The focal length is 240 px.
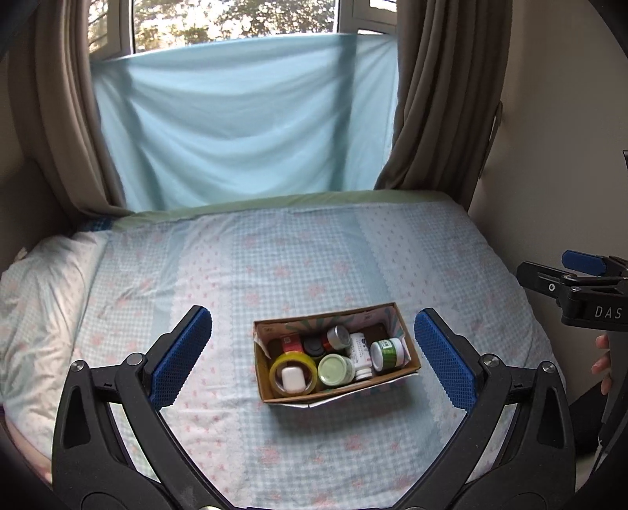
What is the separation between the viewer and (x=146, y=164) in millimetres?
891

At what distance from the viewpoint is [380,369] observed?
45.7 centimetres

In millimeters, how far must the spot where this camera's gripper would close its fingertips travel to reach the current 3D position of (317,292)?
515

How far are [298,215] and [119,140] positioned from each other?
912mm

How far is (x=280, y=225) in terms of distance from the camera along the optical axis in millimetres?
801

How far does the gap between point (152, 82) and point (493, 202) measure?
1.561m

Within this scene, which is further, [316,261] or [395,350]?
[316,261]

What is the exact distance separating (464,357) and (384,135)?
1125mm

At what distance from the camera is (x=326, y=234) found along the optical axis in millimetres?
782

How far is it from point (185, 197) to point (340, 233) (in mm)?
795

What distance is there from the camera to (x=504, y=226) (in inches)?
32.55

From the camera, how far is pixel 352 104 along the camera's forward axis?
89.7 cm

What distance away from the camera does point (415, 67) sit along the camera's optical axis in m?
0.632

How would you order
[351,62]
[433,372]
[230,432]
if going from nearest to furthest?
[230,432] < [433,372] < [351,62]

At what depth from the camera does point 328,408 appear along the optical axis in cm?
42.4

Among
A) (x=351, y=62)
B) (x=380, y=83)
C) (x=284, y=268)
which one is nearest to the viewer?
(x=284, y=268)

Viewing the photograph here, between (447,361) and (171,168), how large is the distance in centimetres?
118.4

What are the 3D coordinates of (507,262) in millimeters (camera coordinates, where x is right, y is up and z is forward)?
(865, -99, 819)

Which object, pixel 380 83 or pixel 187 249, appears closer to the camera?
pixel 187 249

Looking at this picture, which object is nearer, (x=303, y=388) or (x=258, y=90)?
(x=303, y=388)

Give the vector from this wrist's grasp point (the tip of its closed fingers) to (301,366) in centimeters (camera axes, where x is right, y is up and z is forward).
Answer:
(-2.5, -22.3, 31.4)

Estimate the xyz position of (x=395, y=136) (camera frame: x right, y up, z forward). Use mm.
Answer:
(335, 423, 885)

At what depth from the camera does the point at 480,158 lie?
0.854 m

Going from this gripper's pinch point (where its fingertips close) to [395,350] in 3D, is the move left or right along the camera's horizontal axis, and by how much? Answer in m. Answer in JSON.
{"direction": "right", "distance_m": 0.176}

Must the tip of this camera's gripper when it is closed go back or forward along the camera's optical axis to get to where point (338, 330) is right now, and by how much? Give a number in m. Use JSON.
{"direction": "forward", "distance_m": 0.358}

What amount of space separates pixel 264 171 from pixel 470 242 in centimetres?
92.1

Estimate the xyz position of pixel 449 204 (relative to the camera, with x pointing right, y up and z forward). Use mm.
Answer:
(588, 153, 926)
